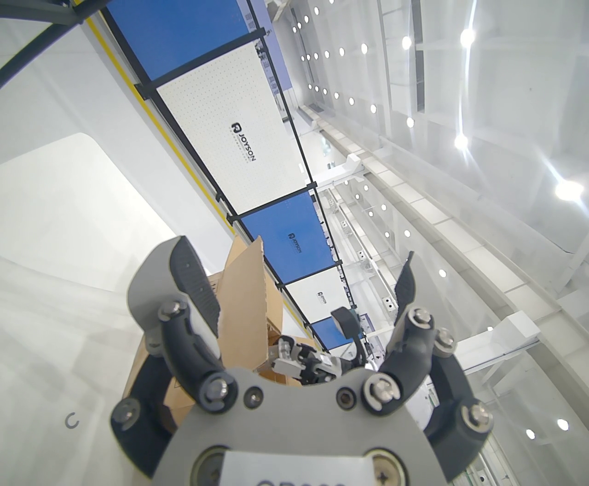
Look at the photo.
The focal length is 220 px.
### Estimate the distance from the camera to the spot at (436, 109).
approximately 4.23 meters

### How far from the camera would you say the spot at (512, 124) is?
approximately 3.03 meters

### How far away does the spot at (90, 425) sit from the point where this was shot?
approximately 0.26 meters

